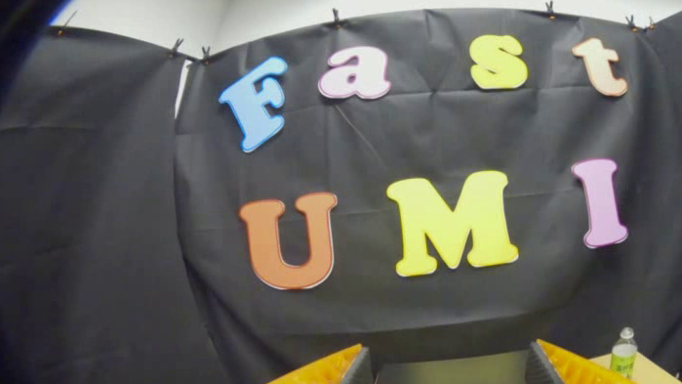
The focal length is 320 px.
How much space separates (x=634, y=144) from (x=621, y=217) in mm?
332

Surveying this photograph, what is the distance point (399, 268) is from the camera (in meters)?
0.871

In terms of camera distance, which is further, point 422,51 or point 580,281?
point 422,51

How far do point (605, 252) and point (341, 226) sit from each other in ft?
2.769

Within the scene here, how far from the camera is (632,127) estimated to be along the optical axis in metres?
0.778

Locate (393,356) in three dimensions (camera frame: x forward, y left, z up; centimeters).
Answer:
(79.8, -12.1, -53.4)

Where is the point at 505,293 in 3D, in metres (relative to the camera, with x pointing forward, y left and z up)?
(0.772, -0.456, -0.330)

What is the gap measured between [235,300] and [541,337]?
966 mm

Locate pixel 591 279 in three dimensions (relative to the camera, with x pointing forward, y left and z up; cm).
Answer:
(71.9, -75.3, -30.0)

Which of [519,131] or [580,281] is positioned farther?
[519,131]

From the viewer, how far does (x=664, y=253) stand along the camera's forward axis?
0.653 metres

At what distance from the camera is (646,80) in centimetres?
79.8

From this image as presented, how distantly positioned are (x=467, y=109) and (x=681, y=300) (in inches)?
45.30

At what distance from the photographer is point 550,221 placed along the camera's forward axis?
80.1cm

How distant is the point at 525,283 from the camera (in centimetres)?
76.5

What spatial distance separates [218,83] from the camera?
1.177m

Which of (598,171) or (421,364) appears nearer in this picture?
(421,364)

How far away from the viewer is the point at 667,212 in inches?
26.80

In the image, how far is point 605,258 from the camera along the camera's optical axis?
0.723 metres

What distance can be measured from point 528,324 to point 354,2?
1600 mm

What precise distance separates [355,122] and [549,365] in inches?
38.72
